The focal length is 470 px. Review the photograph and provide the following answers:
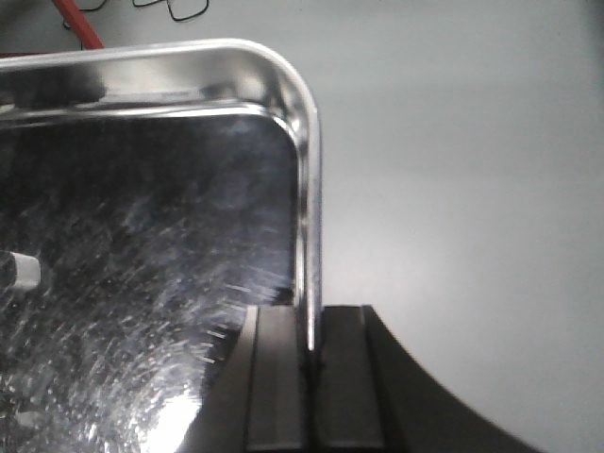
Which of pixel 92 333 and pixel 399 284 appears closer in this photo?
pixel 92 333

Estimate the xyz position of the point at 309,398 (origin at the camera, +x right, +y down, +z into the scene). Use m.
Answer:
(0.002, 0.038, 0.095)

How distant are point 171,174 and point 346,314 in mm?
86

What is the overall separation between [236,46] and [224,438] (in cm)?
13.9

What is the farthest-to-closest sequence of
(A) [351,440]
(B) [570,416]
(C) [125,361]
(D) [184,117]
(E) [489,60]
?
1. (E) [489,60]
2. (B) [570,416]
3. (D) [184,117]
4. (C) [125,361]
5. (A) [351,440]

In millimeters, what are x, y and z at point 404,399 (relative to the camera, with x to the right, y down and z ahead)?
(18, 33, 81)

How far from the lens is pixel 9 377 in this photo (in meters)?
0.170

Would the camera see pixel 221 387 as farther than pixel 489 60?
No

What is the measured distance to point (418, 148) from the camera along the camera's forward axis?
4.301ft

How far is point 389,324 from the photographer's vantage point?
3.854ft

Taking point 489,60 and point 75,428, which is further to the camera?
point 489,60

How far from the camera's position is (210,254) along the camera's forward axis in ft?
0.486

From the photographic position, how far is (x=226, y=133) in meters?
0.180

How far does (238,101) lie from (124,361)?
0.350 feet

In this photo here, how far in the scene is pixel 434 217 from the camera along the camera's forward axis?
48.80 inches

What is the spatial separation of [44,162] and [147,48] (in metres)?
0.062

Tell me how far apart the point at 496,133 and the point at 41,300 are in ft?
4.342

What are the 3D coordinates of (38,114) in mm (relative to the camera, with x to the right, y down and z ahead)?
(-114, -42, 205)

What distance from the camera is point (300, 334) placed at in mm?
112

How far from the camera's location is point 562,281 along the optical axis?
3.795 feet

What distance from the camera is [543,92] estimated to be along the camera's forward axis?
1.364 meters

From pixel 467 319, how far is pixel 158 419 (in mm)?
1095

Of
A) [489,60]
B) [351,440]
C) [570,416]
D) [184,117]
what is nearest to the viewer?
[351,440]
